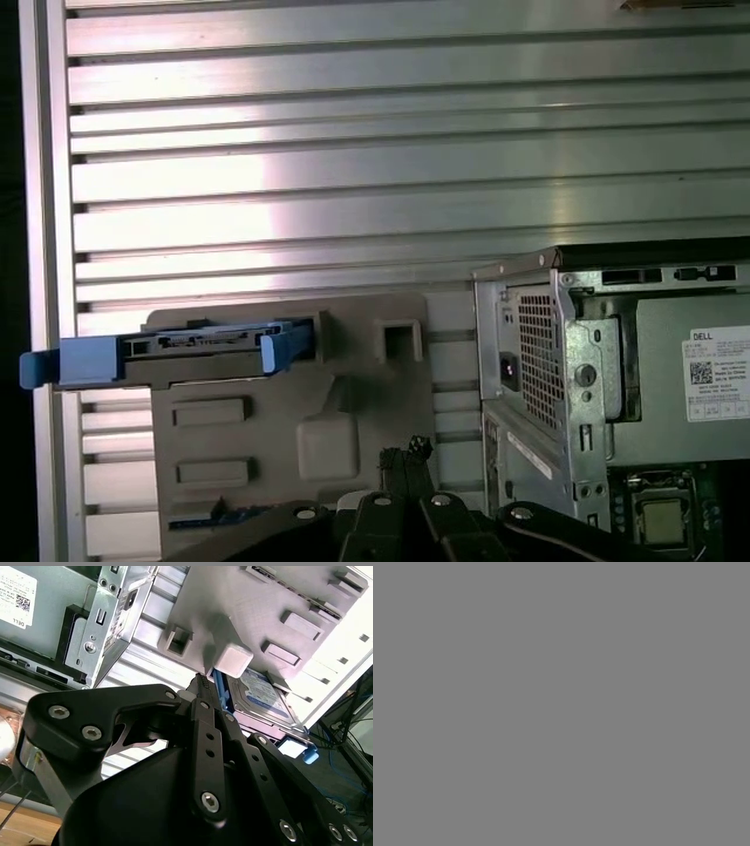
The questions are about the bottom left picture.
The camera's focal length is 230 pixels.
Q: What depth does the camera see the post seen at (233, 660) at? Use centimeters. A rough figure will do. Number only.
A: 21
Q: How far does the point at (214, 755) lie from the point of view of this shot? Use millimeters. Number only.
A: 84
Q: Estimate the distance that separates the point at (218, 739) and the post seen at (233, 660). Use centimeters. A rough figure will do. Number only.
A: 13
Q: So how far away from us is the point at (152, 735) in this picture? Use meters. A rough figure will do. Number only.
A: 0.11
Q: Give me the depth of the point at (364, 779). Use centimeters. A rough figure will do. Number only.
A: 97
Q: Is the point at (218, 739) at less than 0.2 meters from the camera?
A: Yes
